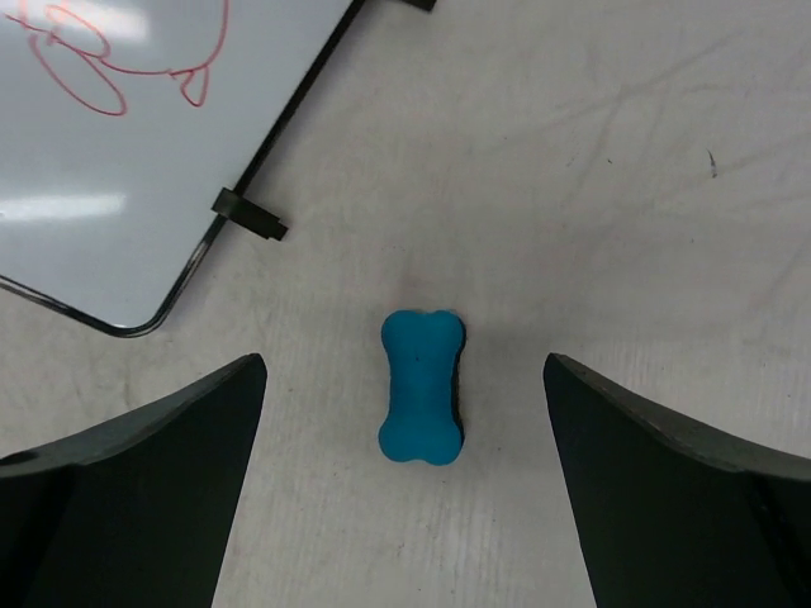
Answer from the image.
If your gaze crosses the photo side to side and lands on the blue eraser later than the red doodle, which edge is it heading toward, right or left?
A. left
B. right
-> B.
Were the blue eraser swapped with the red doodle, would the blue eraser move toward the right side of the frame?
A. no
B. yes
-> A.
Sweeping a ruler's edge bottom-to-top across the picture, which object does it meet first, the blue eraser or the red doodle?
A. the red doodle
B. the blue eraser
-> B.
